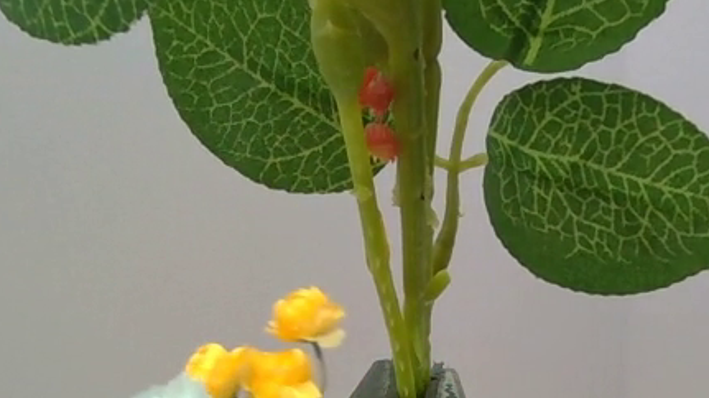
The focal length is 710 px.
To shift a zoomed-in viewing window from the yellow flower seen at (310, 316) over to the green leaf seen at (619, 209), would the window move right or left?

right

Cutting the print down the middle and keeping only the right piece, would you still have most of the green leaf?

yes

After mirroring the image left-to-right, which would appear higher, the yellow flower seen at (310, 316) or the green leaf?

the green leaf

Comparing closeness to the camera, which of these claims is accurate: the yellow flower seen at (310, 316) is nearer or the green leaf is nearer?

the green leaf is nearer

Suppose a cable pulls the yellow flower seen at (310, 316) and the green leaf toward the lens at the same speed. Does the green leaf arrive first?

yes

